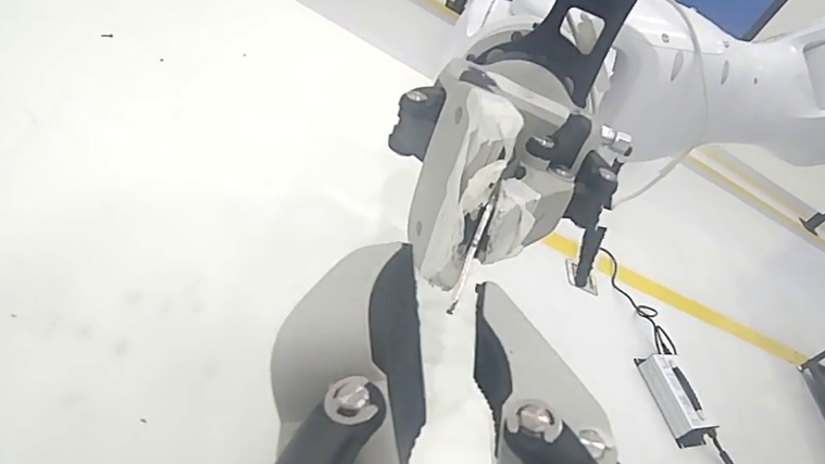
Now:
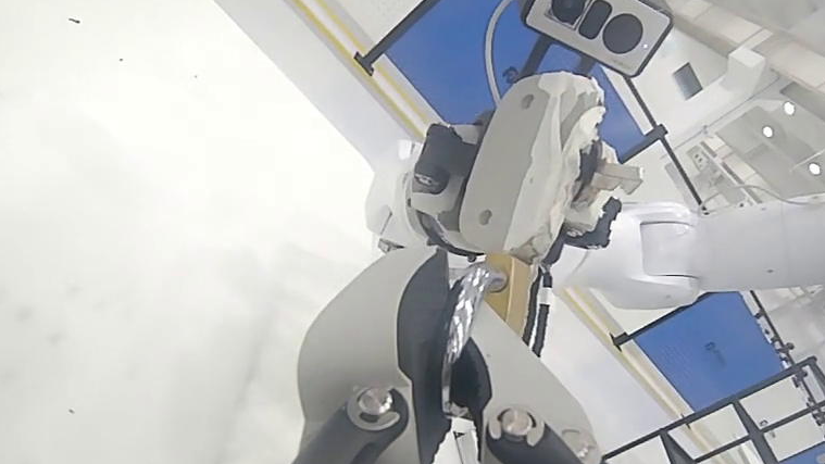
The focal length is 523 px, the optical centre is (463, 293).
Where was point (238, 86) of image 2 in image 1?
[292, 53]
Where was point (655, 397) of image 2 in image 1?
out of view
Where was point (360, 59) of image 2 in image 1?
[451, 4]
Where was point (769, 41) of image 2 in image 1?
out of view
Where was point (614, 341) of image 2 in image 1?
[806, 225]
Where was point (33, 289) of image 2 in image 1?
[90, 305]
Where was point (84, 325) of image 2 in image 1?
[149, 330]
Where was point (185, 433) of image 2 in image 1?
[274, 421]
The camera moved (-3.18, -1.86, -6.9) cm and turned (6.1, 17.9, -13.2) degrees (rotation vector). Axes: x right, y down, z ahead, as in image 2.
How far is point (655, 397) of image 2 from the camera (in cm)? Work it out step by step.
Match in image 1: out of view, so can't triangulate
Depth ≈ 469.1 cm
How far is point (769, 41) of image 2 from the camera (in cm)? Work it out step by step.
Match in image 1: out of view, so can't triangulate
Depth ≈ 581.4 cm
